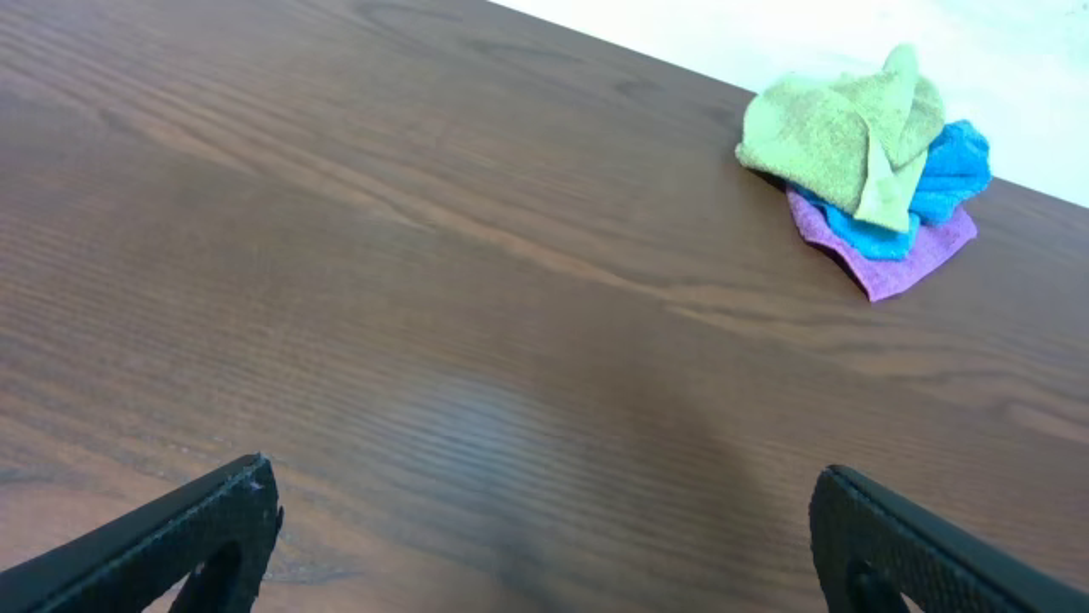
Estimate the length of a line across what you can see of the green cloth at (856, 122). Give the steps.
Actual size ~ 12.6 cm
Endpoints: (765, 91), (926, 147)
Apparent size = sqrt((926 - 765)**2 + (147 - 91)**2) = 170 px
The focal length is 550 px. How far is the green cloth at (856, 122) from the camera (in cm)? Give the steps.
Distance = focal length * actual size / apparent size = 550 * 12.6 / 170 = 40.8 cm
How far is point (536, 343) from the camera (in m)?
0.285
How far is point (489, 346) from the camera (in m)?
0.276
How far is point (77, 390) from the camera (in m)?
0.214
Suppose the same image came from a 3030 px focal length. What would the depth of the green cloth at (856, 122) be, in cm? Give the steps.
Distance = focal length * actual size / apparent size = 3030 * 12.6 / 170 = 224.6 cm
